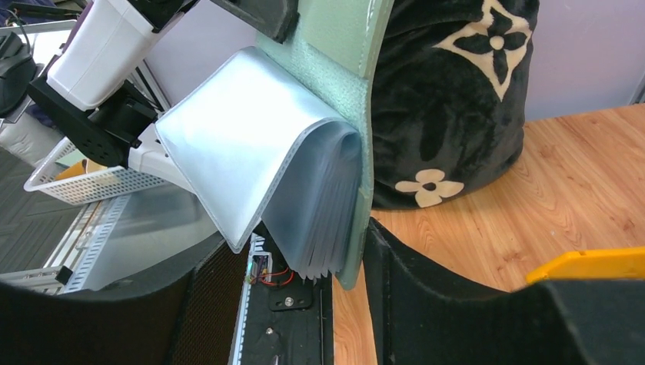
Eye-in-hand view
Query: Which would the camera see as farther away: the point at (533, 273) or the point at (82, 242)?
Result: point at (82, 242)
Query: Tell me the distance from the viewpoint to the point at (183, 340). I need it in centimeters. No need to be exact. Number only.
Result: 8
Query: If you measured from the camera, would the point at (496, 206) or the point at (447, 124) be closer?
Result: point at (447, 124)
